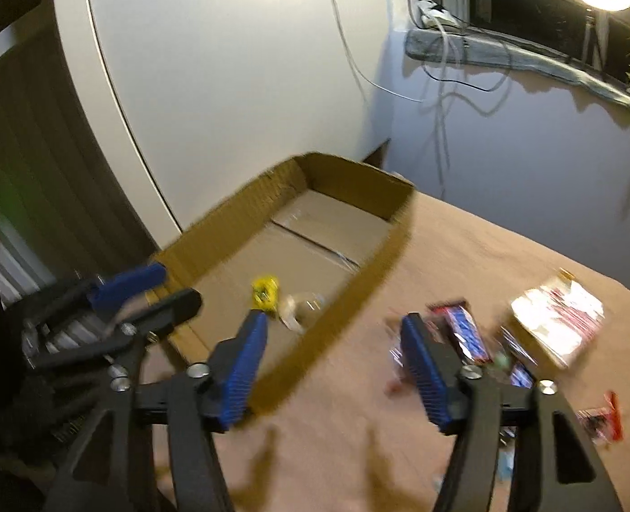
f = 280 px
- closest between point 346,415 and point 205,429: point 205,429
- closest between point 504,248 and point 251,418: point 251,418
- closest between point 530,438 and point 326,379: point 530,438
